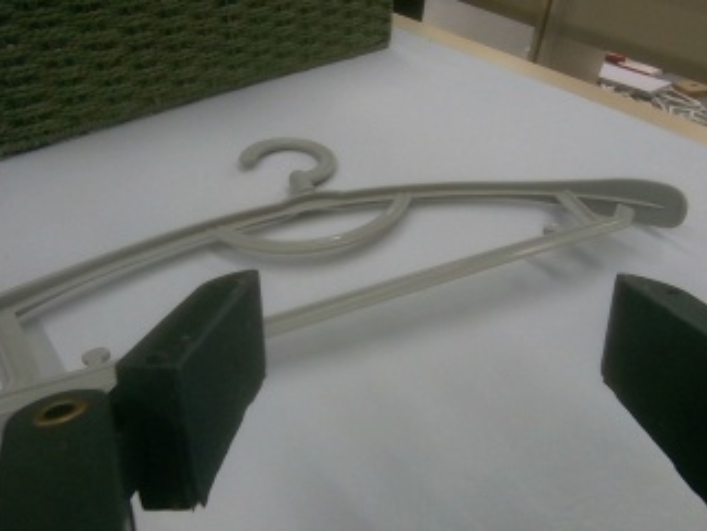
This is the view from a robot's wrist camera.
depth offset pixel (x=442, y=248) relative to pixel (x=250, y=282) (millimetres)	184
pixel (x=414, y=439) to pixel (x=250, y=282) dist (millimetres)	128
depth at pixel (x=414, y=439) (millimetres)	194
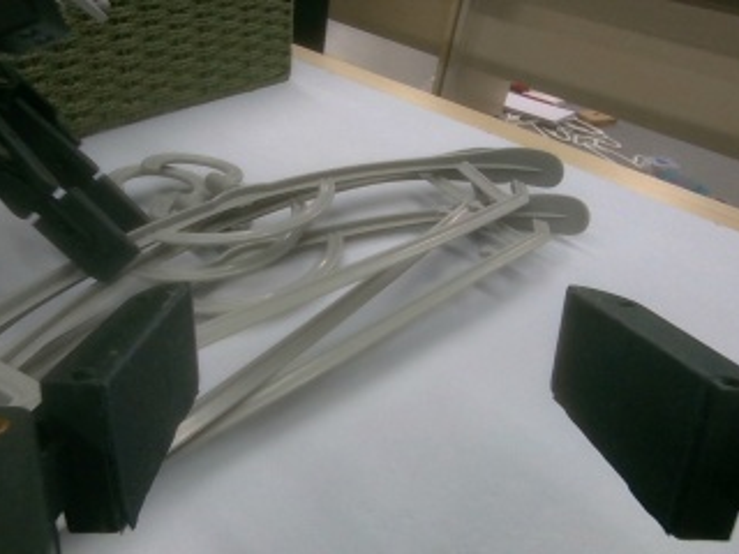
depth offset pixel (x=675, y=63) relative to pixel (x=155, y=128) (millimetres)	1010
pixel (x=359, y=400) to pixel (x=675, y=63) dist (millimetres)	1584
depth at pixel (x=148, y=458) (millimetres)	78
